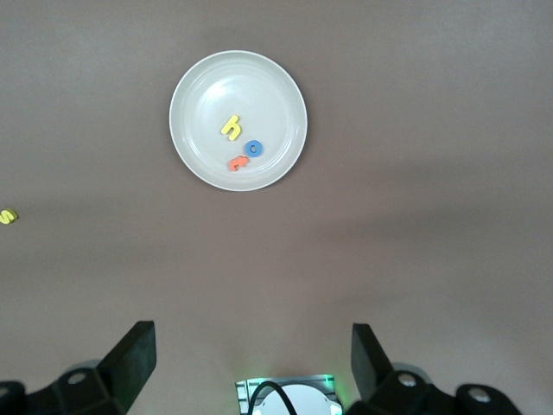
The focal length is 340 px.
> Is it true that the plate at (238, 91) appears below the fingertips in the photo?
No.
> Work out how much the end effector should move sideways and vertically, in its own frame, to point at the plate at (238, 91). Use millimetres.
The gripper should go 44 mm to the left and 192 mm up.
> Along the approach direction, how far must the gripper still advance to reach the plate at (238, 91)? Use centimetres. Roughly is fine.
35 cm forward.
